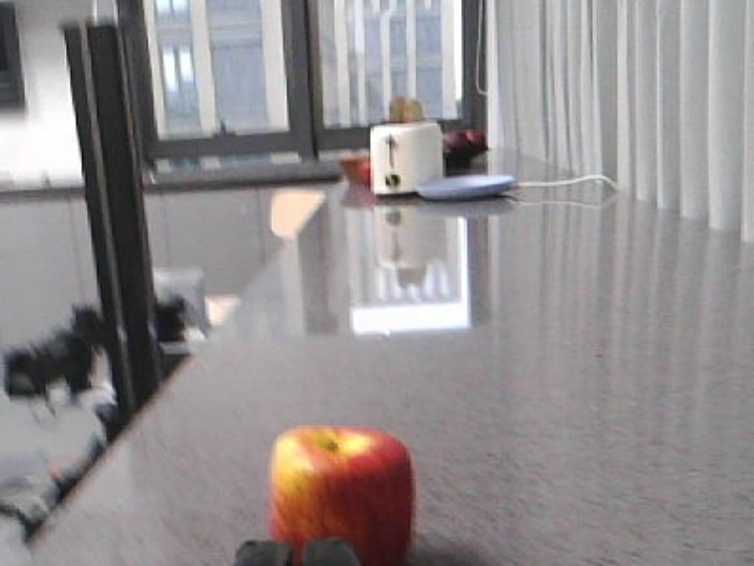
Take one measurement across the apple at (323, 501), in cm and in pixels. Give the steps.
Physical size ~ 6.3 cm
Edges: (269, 499), (415, 507)
Apparent size = sqrt((415 - 269)**2 + (507 - 499)**2) = 146 px
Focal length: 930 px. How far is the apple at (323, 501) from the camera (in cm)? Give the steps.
Distance = focal length * physical size / apparent size = 930 * 6.3 / 146 = 40.1 cm
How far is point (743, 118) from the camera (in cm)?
125.6
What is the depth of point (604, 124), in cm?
216.5
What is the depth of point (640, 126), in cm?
180.4
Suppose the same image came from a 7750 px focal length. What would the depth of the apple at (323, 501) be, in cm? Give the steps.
Distance = focal length * physical size / apparent size = 7750 * 6.3 / 146 = 334.4 cm
